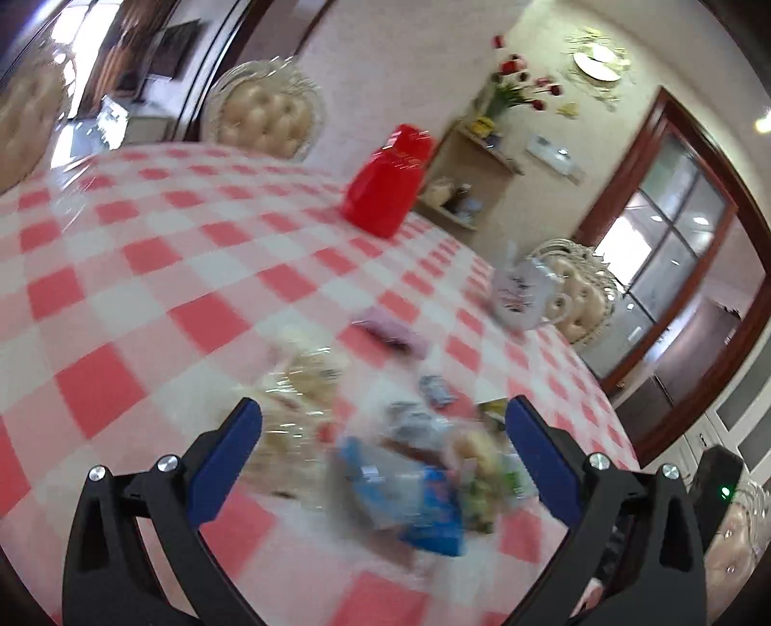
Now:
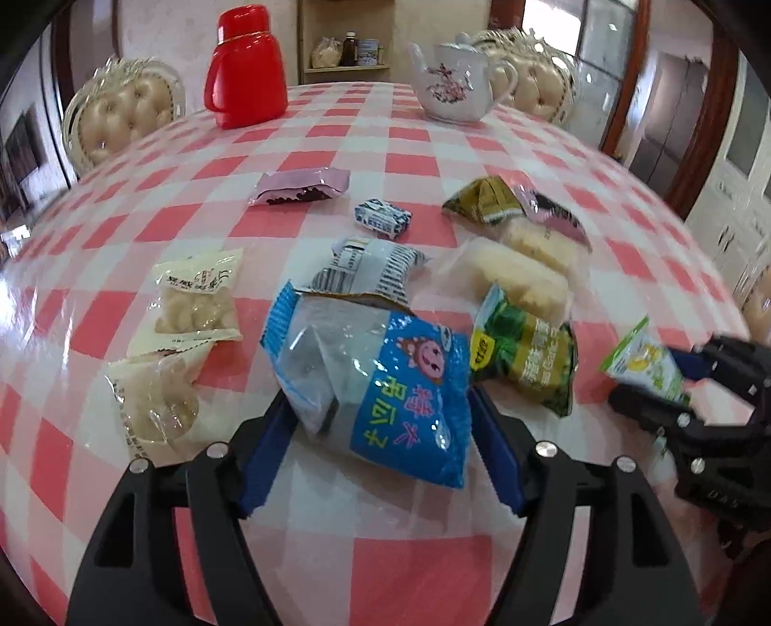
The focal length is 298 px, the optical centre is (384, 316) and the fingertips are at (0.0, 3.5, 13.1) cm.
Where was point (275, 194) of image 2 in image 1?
[375, 329]
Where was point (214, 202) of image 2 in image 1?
[327, 295]
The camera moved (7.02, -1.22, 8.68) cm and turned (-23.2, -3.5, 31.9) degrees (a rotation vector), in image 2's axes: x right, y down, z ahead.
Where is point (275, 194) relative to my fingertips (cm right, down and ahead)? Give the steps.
In image 1: (375, 329)
Lens distortion: too large to triangulate
Estimated depth ≈ 21.0 cm
Right of the camera ≈ -8.6 cm
Down from the camera ≈ -9.6 cm
From the fingertips = (right, down, depth) − fingertips = (-8.6, -9.6, 21.0) − (0.0, 3.5, 13.1) = (-8.6, -13.1, 7.9) cm
Is that point where the fingertips would close? no
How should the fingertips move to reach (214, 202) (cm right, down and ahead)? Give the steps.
In image 1: (327, 295)
Lens distortion: too large to triangulate
Estimated depth ≈ 22.5 cm
Right of the camera ≈ -15.5 cm
Down from the camera ≈ -10.5 cm
From the fingertips = (right, down, depth) − fingertips = (-15.5, -10.5, 22.5) − (0.0, 3.5, 13.1) = (-15.5, -14.0, 9.4) cm
Is that point where the fingertips would close? no
